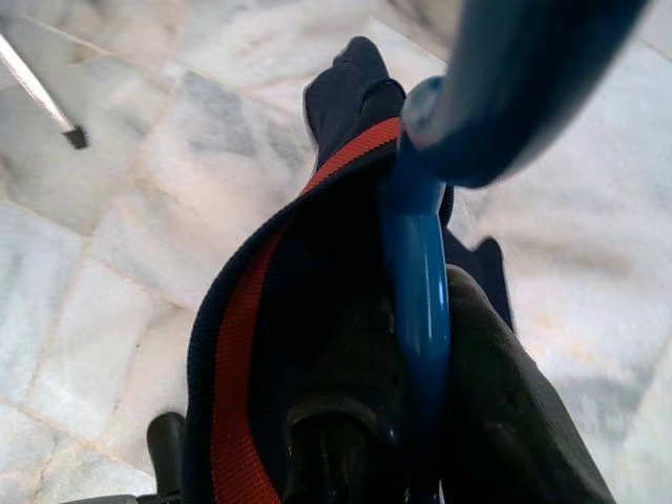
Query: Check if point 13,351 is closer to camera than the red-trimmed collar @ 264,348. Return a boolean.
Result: false
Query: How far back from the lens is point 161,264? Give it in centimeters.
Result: about 69.1 cm
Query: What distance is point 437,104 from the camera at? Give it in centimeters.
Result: about 6.9 cm
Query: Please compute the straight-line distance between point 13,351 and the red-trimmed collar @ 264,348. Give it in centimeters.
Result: about 80.0 cm
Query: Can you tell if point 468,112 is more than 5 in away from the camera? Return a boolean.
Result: false
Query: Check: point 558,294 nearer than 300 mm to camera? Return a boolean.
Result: false
